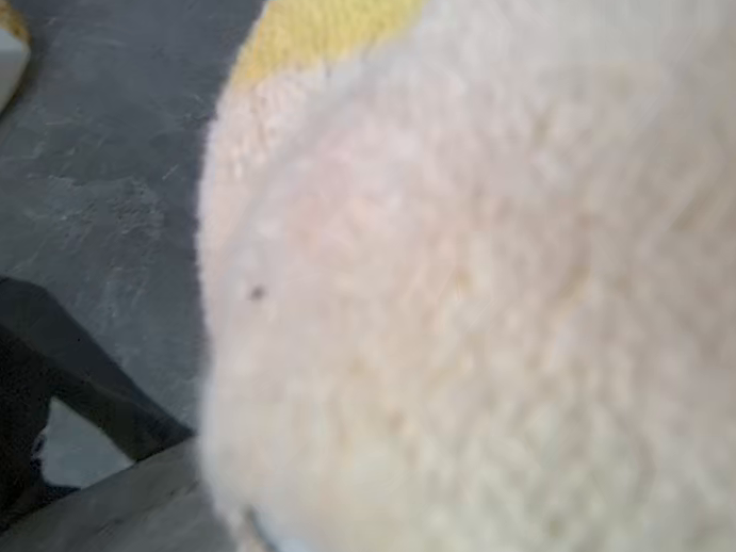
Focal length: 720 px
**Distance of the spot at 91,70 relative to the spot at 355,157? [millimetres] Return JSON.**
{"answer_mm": 523}

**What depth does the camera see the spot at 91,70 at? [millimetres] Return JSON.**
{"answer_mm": 527}

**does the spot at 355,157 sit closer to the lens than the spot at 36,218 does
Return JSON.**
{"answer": true}

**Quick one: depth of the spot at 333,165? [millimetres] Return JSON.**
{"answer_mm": 58}

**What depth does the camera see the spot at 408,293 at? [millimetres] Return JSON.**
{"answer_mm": 52}

